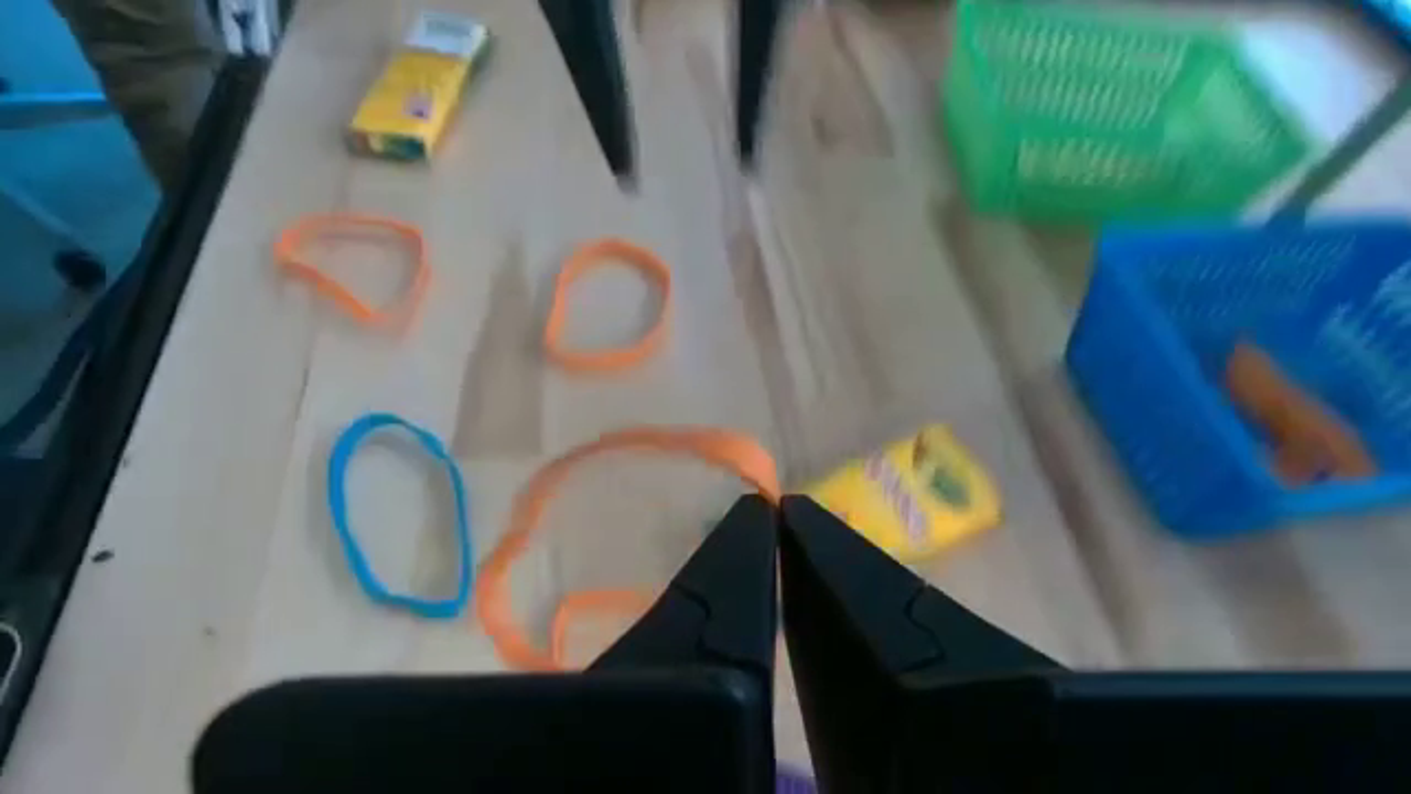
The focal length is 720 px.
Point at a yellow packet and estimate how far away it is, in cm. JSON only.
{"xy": [913, 495], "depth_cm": 24.0}
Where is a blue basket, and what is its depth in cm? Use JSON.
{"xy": [1286, 285], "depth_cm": 30.4}
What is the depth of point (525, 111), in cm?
35.8
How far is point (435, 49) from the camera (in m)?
0.35
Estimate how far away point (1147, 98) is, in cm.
39.5
